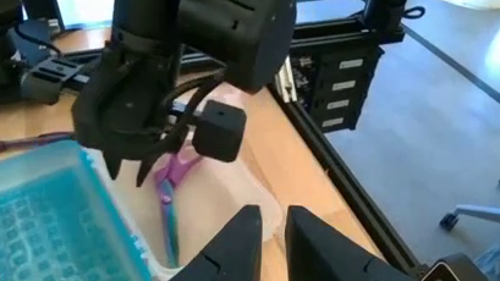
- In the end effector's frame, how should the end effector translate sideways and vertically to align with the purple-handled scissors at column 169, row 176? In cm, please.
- 8.7 centimeters to the left, 11.6 centimeters down
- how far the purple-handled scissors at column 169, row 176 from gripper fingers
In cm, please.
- 34.4 centimeters
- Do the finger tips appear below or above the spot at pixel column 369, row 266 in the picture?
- above
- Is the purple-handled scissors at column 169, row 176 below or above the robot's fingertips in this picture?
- above
